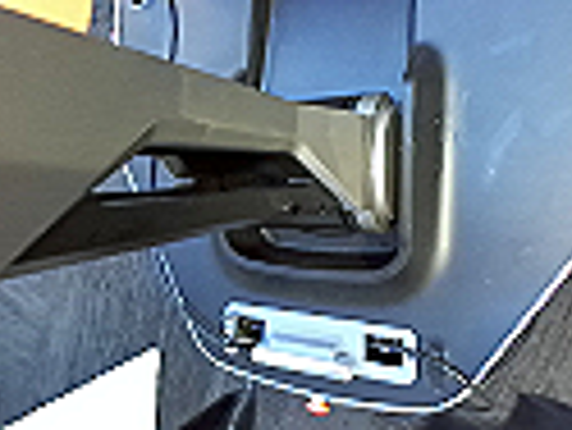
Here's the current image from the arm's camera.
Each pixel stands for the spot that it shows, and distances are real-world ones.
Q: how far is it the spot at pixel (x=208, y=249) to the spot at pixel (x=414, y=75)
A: 29.8 centimetres.
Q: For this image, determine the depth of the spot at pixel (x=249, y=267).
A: 43.8 centimetres.
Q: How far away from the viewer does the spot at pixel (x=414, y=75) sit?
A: 37.1 centimetres.
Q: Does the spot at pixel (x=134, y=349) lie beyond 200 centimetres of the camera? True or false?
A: False.
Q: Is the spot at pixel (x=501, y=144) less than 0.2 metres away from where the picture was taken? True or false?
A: False.
